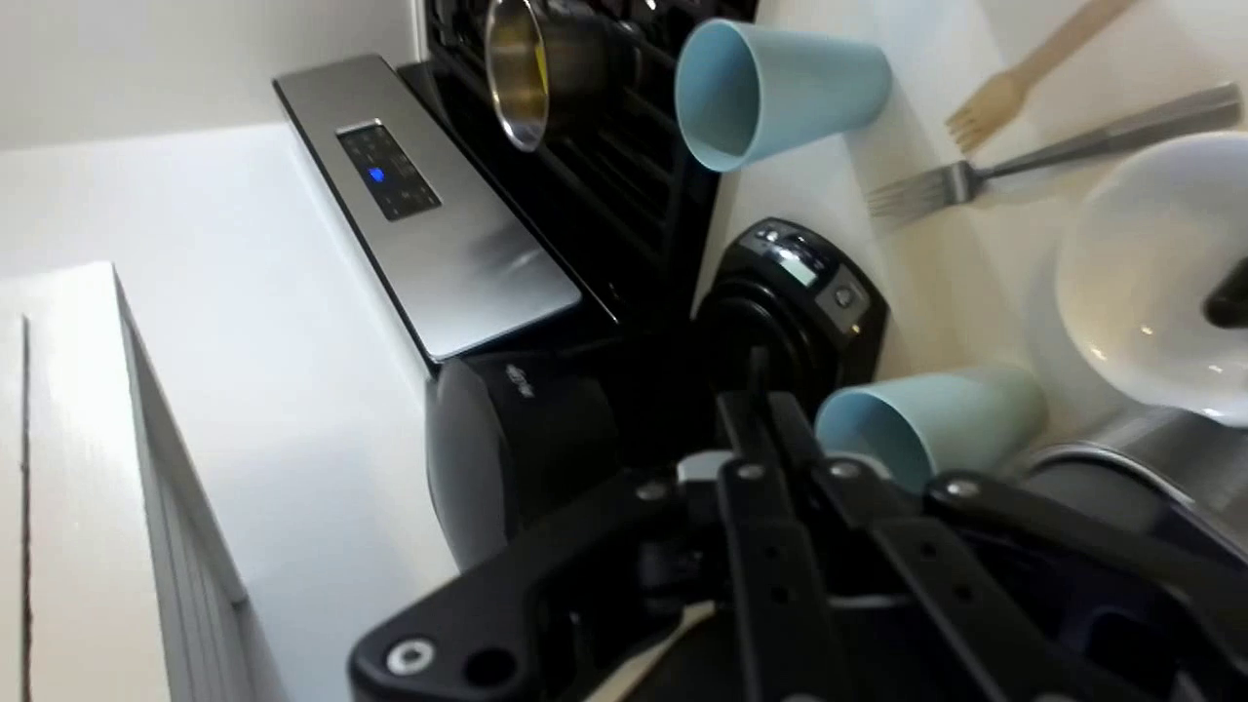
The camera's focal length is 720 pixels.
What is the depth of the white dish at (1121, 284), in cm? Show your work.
Actual size ~ 12.6 cm
Edge pixels: (1150, 147), (1150, 404)
Size in pixels = 404 - 147 = 257 px
Distance from the camera = focal length * actual size / size in pixels = 720 * 12.6 / 257 = 35.3 cm
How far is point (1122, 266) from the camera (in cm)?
37.5
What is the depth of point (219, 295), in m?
1.027
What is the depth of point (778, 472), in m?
0.126
